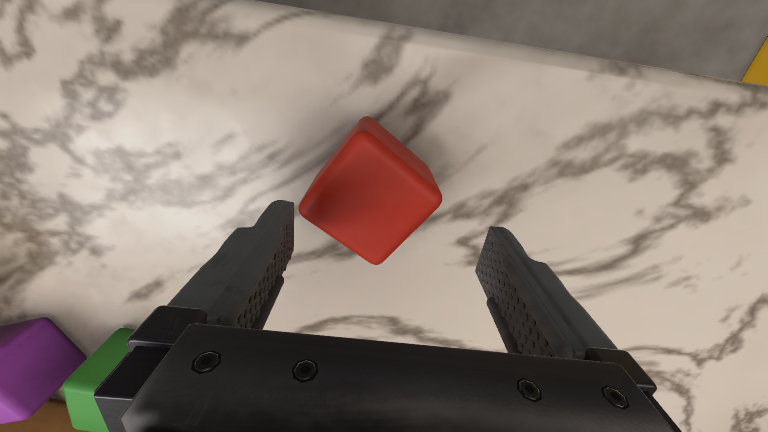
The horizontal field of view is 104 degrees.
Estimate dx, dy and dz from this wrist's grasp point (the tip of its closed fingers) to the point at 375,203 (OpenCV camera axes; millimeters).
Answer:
(-7, -18, 8)

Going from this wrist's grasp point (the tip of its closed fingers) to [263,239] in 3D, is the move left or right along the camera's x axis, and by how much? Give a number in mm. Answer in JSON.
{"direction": "left", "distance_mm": 47}

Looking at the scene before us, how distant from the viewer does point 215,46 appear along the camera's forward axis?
0.181 meters

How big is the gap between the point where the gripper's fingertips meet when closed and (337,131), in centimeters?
9.1

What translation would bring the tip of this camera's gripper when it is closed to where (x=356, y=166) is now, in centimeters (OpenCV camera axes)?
(-1.7, -3.6, -0.1)

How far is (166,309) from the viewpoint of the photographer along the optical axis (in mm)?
75

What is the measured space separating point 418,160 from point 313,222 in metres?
0.078

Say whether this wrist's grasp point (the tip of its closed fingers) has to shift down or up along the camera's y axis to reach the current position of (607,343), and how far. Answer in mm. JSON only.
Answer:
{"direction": "down", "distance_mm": 25}

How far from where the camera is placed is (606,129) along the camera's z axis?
204 millimetres

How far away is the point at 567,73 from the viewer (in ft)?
0.621

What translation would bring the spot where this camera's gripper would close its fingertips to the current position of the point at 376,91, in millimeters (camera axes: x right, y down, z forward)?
(-8, -90, 40)

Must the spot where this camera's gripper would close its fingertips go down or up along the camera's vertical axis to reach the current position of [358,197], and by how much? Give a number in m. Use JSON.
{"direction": "up", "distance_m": 0.021}

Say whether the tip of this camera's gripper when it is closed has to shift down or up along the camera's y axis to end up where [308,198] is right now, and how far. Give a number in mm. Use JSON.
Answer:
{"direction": "up", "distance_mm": 21}

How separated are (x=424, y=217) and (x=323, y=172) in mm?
59

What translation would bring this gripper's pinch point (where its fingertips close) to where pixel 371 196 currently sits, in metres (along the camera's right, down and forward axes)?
(-0.010, -0.021, 0.007)

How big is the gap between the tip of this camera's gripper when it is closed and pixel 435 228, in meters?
0.091

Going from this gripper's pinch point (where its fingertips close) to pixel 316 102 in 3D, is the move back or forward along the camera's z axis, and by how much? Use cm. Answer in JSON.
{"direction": "forward", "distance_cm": 4.2}

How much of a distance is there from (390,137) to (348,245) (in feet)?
0.230

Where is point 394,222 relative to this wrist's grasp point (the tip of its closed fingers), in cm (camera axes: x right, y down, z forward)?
(0.3, -0.8, 1.3)

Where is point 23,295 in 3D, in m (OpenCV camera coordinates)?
(-0.311, 0.069, 0.262)
